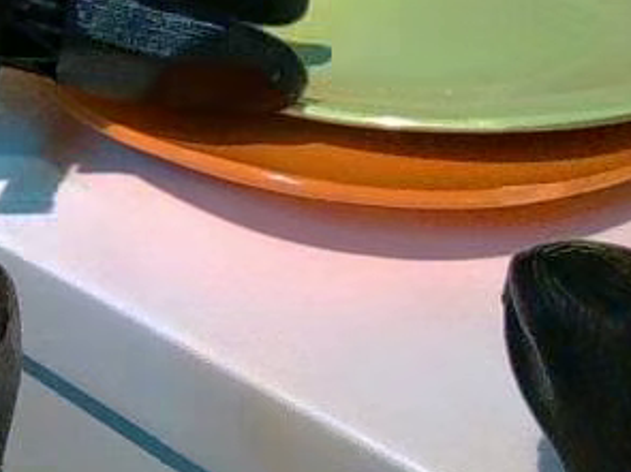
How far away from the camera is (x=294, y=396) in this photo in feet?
0.54

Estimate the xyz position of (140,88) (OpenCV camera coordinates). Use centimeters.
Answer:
(-4.1, -3.4, 19.4)

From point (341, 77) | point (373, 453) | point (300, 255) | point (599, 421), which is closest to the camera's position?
point (599, 421)

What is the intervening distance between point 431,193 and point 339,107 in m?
0.03

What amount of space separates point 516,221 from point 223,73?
7.5cm

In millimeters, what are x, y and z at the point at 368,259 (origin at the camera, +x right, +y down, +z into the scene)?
(11, 5, 193)

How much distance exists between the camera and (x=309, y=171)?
19.5 centimetres

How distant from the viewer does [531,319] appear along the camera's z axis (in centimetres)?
9.8

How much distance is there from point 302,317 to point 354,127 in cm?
5.5

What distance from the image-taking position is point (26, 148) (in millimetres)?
230

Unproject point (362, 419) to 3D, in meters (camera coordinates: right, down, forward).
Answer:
(0.008, 0.033, 0.159)

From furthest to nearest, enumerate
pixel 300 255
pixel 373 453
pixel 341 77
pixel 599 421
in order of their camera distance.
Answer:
pixel 341 77, pixel 300 255, pixel 373 453, pixel 599 421

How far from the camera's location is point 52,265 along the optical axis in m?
0.19

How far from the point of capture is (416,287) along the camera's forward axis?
7.36 inches

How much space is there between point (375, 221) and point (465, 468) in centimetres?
6.9

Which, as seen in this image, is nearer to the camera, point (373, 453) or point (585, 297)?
point (585, 297)

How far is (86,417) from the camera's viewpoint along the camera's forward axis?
0.24 meters

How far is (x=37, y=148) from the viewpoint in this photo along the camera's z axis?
0.23 m

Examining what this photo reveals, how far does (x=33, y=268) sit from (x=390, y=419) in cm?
9.2

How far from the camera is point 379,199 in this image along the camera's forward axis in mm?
188

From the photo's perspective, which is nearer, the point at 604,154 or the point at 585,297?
the point at 585,297

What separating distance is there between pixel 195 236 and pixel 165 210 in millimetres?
13
